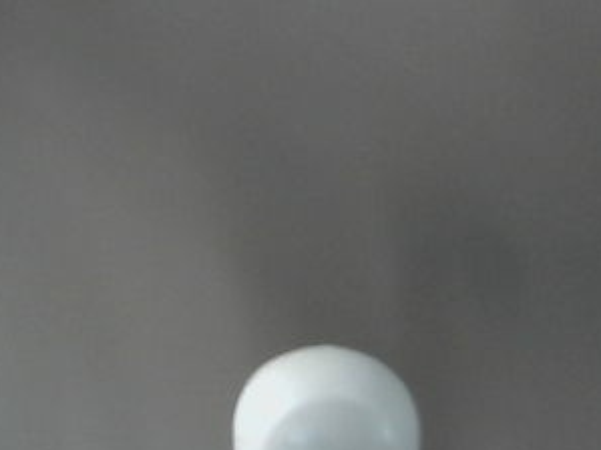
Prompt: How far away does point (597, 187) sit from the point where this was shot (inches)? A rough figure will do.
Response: About 9 in.

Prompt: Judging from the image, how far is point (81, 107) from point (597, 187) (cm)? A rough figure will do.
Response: About 13 cm.

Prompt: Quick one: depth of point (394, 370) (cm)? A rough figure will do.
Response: About 23 cm.

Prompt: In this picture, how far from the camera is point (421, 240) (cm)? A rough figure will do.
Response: About 23 cm.

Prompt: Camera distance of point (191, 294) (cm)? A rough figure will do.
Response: About 23 cm.

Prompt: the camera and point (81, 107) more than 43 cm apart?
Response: No.

